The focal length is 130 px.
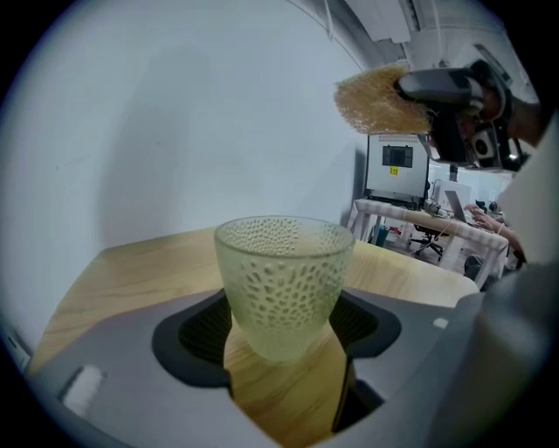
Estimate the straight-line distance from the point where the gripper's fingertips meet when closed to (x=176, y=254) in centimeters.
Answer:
24.0

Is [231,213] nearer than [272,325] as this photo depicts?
No

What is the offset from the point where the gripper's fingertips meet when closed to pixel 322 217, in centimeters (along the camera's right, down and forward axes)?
(24.4, -8.4, 62.6)

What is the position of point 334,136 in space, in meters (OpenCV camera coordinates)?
(0.322, -0.492, 0.646)

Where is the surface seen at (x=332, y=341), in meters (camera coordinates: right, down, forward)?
(0.046, 0.103, 0.086)

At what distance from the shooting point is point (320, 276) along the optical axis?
6.1 cm

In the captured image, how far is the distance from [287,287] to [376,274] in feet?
0.646

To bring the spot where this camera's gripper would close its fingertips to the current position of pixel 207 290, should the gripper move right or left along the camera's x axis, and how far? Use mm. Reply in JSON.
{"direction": "left", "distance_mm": 100}

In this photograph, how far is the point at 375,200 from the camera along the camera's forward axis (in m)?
0.788

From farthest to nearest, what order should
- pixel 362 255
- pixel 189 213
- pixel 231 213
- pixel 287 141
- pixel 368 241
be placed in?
pixel 368 241 > pixel 287 141 > pixel 231 213 > pixel 189 213 > pixel 362 255

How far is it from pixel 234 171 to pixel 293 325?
0.415 metres

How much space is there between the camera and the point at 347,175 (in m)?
0.807

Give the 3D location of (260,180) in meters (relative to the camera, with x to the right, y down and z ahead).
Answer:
(-0.063, -0.148, 0.449)

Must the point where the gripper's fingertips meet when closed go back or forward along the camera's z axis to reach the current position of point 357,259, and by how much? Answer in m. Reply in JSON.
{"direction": "forward", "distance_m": 0.108}

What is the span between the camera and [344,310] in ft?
0.261

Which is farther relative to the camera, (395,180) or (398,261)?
(395,180)

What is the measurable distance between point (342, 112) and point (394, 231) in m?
2.319

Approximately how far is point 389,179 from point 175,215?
109.9 centimetres

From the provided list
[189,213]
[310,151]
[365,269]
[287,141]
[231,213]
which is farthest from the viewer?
[310,151]

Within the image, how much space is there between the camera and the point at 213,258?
0.728 ft

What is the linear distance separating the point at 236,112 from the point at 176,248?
41.7cm

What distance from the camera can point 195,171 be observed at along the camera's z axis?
1.034 feet

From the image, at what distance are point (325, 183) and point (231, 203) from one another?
0.508m

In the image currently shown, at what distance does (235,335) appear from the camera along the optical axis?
93 mm

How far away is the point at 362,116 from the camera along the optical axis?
0.084 m

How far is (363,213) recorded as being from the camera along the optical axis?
2.520ft

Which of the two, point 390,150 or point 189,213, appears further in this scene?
point 390,150
